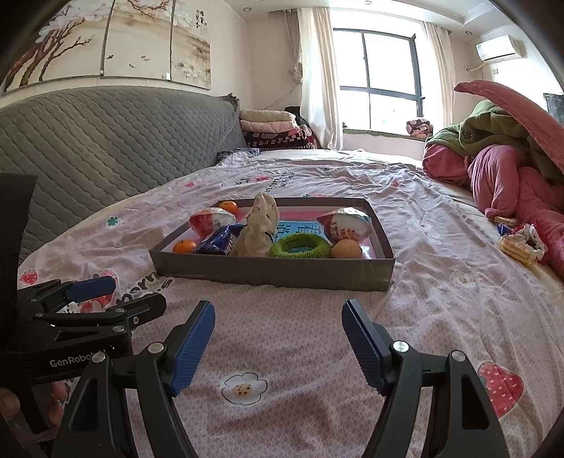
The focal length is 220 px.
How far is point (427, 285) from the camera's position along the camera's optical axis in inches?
7.96

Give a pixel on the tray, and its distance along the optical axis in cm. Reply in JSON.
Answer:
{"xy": [275, 271], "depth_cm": 22.2}

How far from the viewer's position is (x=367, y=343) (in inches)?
3.13

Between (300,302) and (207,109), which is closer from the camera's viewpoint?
(300,302)

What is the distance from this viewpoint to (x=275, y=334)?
0.166m

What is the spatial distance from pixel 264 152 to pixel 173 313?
1753mm

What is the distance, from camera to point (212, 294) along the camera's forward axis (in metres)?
0.219

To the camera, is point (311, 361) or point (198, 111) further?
point (198, 111)

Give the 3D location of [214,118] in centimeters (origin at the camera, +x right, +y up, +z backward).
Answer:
(-48.2, 94.2, -133.8)

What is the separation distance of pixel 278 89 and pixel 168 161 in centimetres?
216.4

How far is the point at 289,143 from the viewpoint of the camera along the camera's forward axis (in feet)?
6.030

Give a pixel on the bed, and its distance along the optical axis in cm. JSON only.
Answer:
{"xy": [303, 352], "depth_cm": 14.9}

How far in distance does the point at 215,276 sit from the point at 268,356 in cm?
12.4

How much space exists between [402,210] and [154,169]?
1006mm

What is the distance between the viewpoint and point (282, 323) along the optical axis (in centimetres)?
17.6

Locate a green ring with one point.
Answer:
(300, 247)

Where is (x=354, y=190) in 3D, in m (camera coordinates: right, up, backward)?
(0.206, 0.157, -0.561)

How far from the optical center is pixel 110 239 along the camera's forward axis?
0.369 m

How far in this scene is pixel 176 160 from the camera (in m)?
0.994
